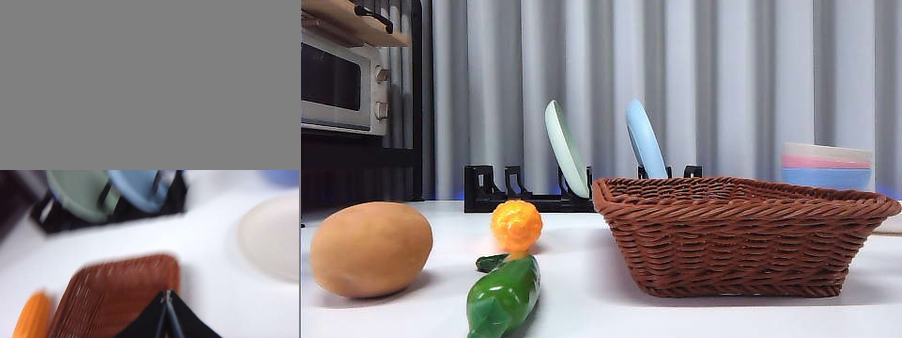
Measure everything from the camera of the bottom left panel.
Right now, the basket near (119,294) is 33.3 cm from the gripper tips.
